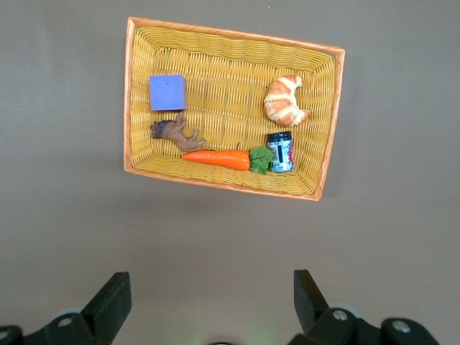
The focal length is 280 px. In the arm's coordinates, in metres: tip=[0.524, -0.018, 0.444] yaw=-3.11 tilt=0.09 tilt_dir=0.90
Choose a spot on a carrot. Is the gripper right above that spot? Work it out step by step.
Carrot: at (235, 159)
Where the gripper would land: (236, 166)
Gap right in the image ≈ -0.002 m
Gap up in the image ≈ 0.013 m
Image right, in the arm's axes = (cos(yaw), sin(yaw)) = (cos(-3.11), sin(-3.11)) = (-1.000, -0.032)
Image up, in the arm's axes = (-sin(yaw), cos(yaw)) = (0.032, -1.000)
Move = gap right × image right + gap up × image up = -0.002 × (-1.000, -0.032) + 0.013 × (0.032, -1.000) = (0.002, -0.013) m
New position = tip + move = (0.524, -0.018) + (0.002, -0.013) = (0.526, -0.031) m
Distance to move = √(0.002² + (-0.013)²) = 0.013 m
Lined up (within 0.02 m)? 0.013 < 0.02, so yes
